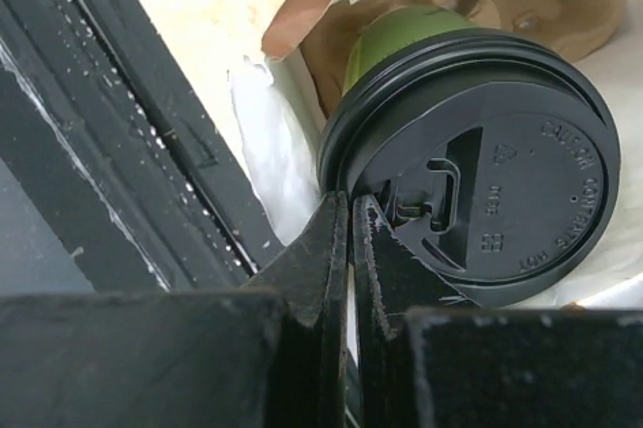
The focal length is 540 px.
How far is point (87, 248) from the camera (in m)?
0.414
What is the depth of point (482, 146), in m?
0.140
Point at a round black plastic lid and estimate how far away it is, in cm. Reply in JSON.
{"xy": [480, 141], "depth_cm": 13.9}
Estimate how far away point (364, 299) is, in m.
0.076
